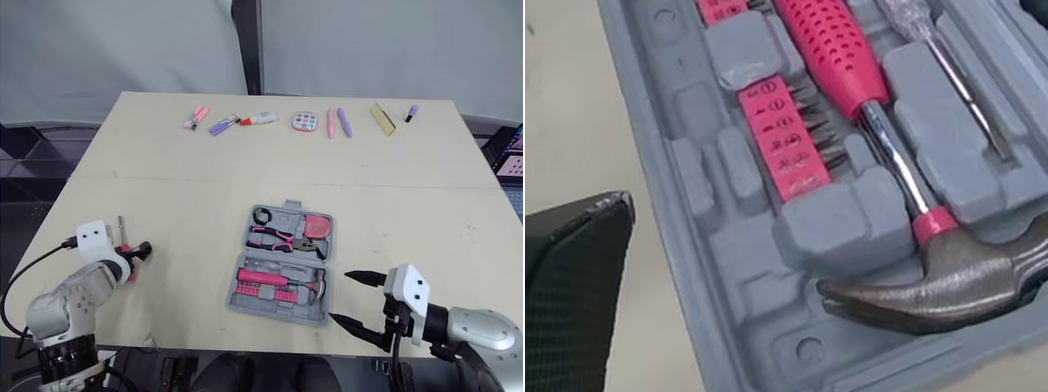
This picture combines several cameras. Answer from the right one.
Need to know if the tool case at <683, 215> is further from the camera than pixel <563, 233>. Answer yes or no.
Yes.
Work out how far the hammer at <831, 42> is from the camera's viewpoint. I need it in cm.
Estimated at 23.7cm.
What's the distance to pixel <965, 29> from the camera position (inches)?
About 9.2in from the camera.
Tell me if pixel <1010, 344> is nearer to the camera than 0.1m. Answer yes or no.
No.
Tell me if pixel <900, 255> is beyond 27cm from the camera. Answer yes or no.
No.
